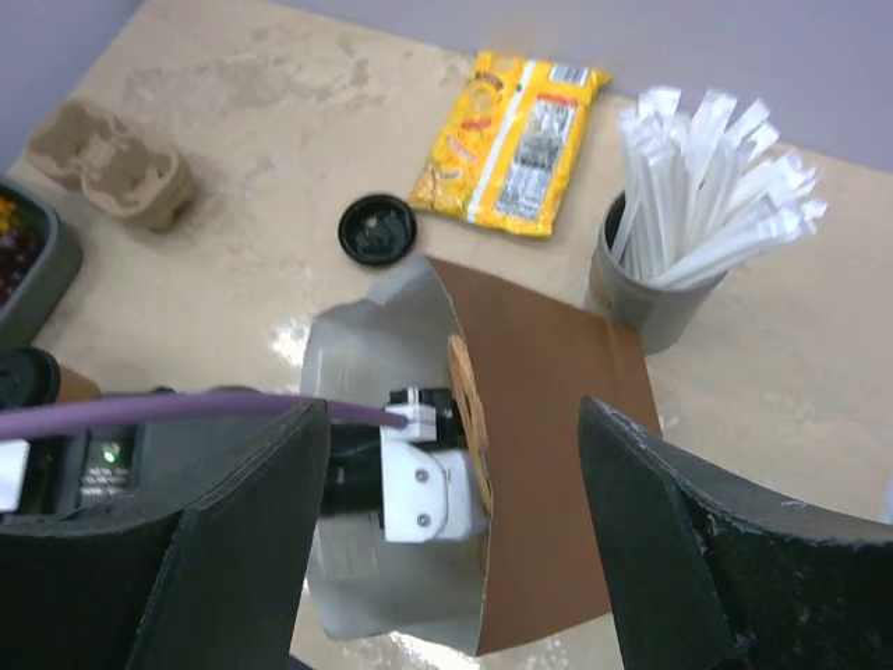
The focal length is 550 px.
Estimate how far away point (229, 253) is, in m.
0.658
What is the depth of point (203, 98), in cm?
74.6
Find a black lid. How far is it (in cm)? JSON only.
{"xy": [377, 229], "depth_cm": 63.3}
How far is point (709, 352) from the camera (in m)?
0.549
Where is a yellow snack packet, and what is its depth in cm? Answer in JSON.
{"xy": [504, 154], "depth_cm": 62.1}
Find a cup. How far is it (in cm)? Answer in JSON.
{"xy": [659, 313], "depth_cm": 45.4}
